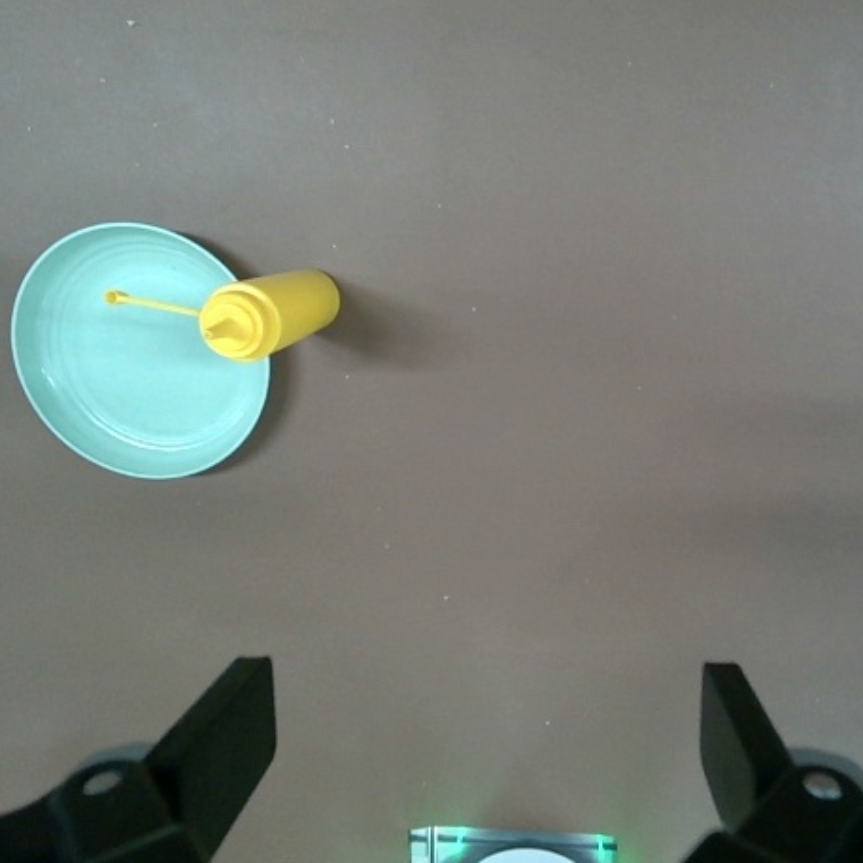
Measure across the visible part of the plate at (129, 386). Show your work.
Real size ~ 20.0 cm
Opposite edges: (84, 228), (188, 475)
Size in the image = sqrt((188 - 84)**2 + (475 - 228)**2) = 268 px
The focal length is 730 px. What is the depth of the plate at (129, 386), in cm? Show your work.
Depth = focal length * real size / size in the image = 730 * 20.0 / 268 = 54.5 cm
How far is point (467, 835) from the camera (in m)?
0.681
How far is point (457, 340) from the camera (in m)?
0.565
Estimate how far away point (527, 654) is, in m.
0.632
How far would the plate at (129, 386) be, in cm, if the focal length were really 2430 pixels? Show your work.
Depth = focal length * real size / size in the image = 2430 * 20.0 / 268 = 181.3 cm
